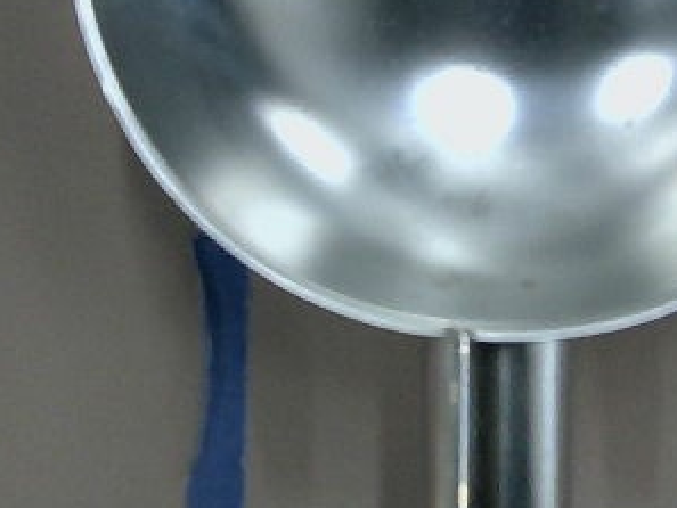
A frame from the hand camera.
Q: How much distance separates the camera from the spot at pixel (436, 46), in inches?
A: I'd estimate 5.5 in.
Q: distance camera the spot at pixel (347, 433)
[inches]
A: It's 7.2 in away.
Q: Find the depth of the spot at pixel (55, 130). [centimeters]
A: Its depth is about 17.2 cm.
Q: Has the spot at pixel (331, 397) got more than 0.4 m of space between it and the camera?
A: no
